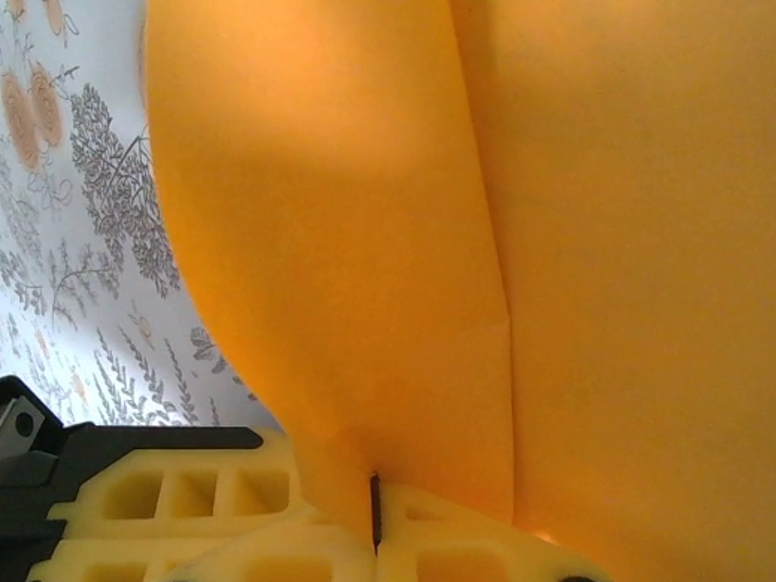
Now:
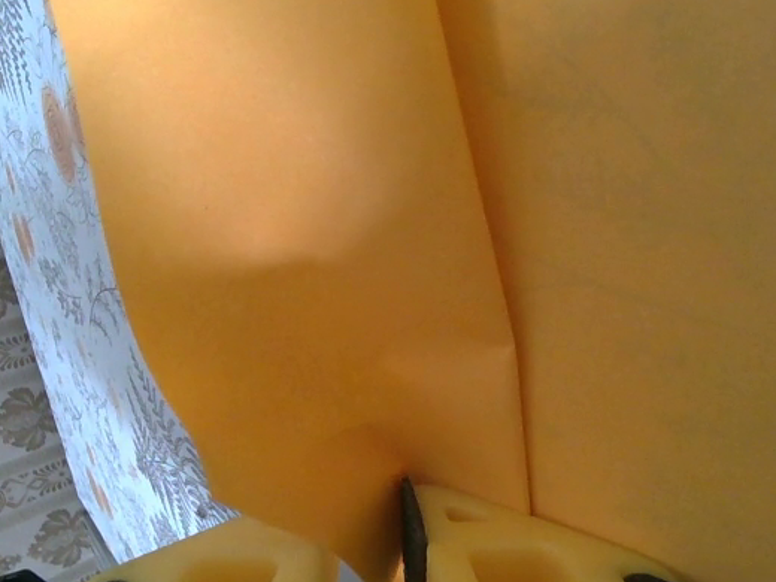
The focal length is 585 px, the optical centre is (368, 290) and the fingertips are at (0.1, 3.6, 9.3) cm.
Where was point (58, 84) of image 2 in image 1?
[21, 69]
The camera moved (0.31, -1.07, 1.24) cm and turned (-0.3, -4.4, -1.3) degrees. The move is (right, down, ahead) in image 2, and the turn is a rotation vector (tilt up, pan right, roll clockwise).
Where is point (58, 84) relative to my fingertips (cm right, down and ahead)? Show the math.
Same point in image 1: (21, 69)
Lens distortion: small
Without the rotation = (21, 69) rotated by (0.3, 4.4, 1.3) degrees = (83, 68)
Disparity in x = 83 - 58 = 25 px
Pixels from centre = 83 - 368 = -285 px
Depth = (focal length * move right - pixels from centre * move ahead) / disparity = (585 * 0.31 - (-285) * 1.24) / 25 = (181.35 - (-353.4)) / 25 = 534.75 / 25 = 21.4 cm
Right of the camera ≈ -11.5 cm
Down from the camera ≈ -7.6 cm
Offset = (right, down, depth) - fingertips = (-11.5, -7.6, 21.4) - (0.1, 3.6, 9.3) = (-11.6, -11.2, 12.1) cm
Between the fingers? no
